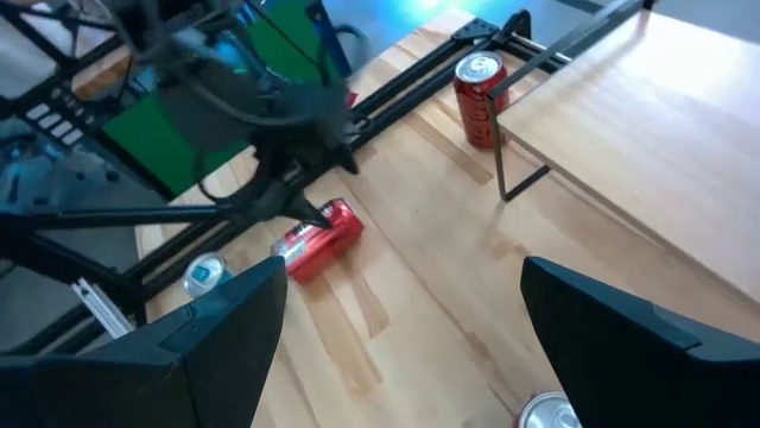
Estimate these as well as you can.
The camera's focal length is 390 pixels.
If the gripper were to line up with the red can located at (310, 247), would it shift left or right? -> The answer is left.
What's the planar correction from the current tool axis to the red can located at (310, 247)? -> You'd move 9.8 centimetres left and 15.9 centimetres down.
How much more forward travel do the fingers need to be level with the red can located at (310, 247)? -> Roughly 34.9 centimetres ahead of the tips.
